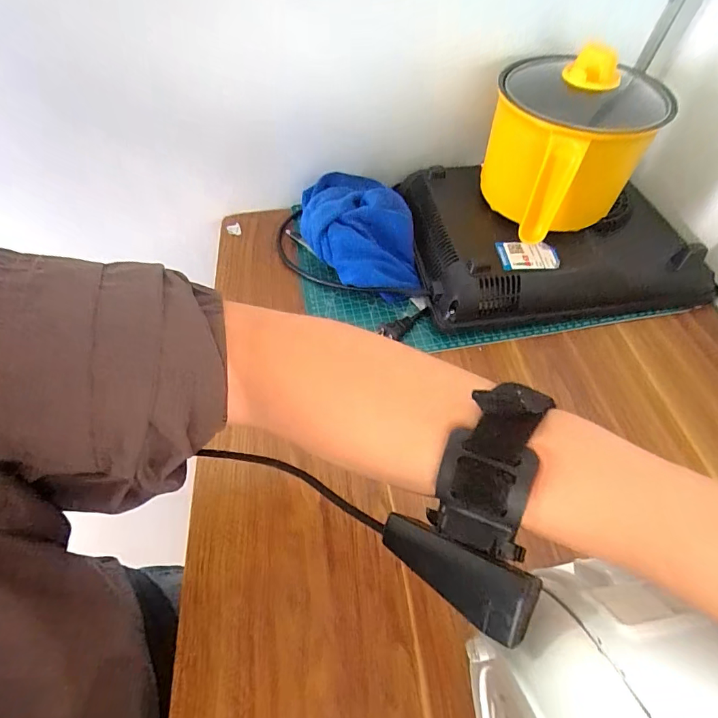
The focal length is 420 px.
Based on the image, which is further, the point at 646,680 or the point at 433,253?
the point at 433,253

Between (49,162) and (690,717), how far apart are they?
830 mm

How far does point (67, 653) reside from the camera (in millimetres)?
207

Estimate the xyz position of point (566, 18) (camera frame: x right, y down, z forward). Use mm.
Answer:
(232, -381, 474)

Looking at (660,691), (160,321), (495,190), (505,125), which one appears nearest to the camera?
(660,691)

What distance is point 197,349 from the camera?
20.6 cm

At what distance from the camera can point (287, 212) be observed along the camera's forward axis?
2.035ft

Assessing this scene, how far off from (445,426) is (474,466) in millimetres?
20

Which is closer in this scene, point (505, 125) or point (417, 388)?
point (417, 388)

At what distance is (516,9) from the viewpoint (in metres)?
0.396

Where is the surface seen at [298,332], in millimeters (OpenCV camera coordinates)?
(-30, -13, 209)

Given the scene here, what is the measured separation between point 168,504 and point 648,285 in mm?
749

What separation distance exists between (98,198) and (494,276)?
583 mm

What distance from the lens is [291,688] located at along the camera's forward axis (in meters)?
0.291

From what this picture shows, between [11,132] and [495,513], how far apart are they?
2.517 ft

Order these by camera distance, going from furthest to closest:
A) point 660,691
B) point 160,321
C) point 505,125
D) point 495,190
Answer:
point 495,190 → point 505,125 → point 160,321 → point 660,691

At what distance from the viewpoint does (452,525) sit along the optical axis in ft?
0.626

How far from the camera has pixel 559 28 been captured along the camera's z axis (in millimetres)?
483

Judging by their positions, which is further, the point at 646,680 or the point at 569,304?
the point at 569,304

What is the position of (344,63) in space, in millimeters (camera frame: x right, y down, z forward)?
(-13, -257, 369)

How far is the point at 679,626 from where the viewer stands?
0.164 meters

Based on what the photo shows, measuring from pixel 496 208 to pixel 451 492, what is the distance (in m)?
0.427

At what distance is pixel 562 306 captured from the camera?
0.471 m
